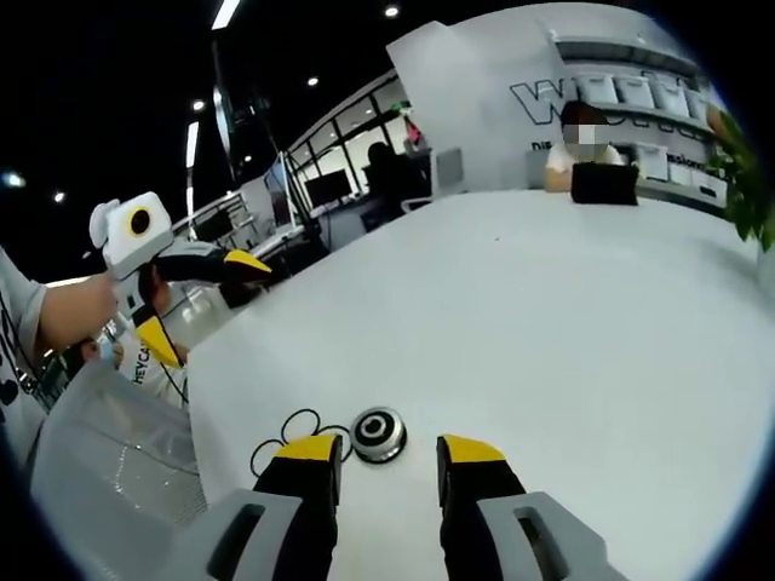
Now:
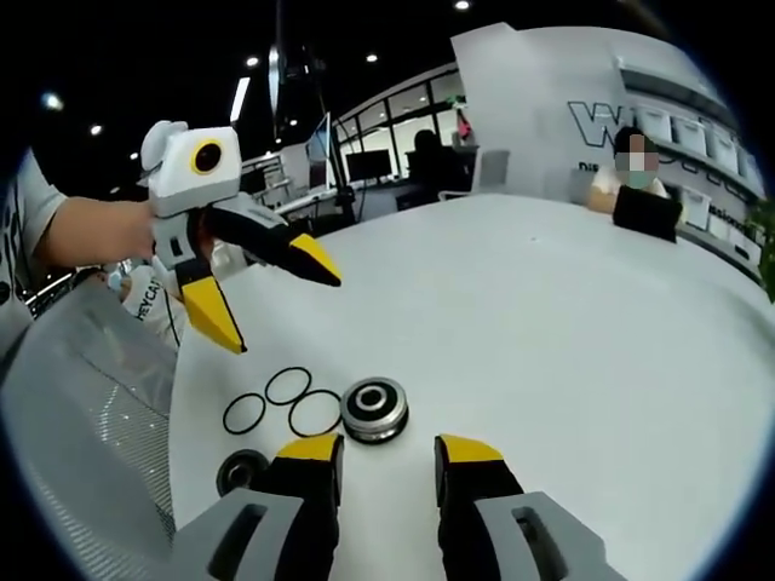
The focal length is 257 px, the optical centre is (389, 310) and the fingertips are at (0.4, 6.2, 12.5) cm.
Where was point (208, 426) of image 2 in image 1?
[239, 475]
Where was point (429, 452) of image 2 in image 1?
[430, 463]
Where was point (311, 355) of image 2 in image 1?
[309, 392]
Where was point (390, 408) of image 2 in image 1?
[390, 432]
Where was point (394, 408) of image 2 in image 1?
[393, 431]
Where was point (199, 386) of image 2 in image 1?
[219, 441]
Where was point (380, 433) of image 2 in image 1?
[384, 454]
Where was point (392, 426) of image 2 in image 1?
[394, 446]
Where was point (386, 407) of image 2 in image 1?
[387, 432]
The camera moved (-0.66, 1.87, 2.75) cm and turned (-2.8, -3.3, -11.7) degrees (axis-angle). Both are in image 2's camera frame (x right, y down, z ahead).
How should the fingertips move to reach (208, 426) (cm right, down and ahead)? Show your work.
Same point in image 1: (239, 475)
Lens distortion: too large to triangulate
Estimated depth ≈ 16.0 cm
Right of the camera ≈ -15.2 cm
Down from the camera ≈ 9.8 cm
From the fingertips = (right, down, depth) - fingertips = (-15.2, 9.8, 16.0) - (0.4, 6.2, 12.5) = (-15.6, 3.6, 3.5) cm
Between the fingers? no
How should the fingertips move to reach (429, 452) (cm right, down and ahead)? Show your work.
Same point in image 1: (430, 463)
Lens distortion: too large to triangulate
Estimated depth ≈ 13.1 cm
Right of the camera ≈ 2.3 cm
Down from the camera ≈ 8.2 cm
From the fingertips = (right, down, depth) - fingertips = (2.3, 8.2, 13.1) - (0.4, 6.2, 12.5) = (1.9, 2.0, 0.6) cm
Between the fingers? no
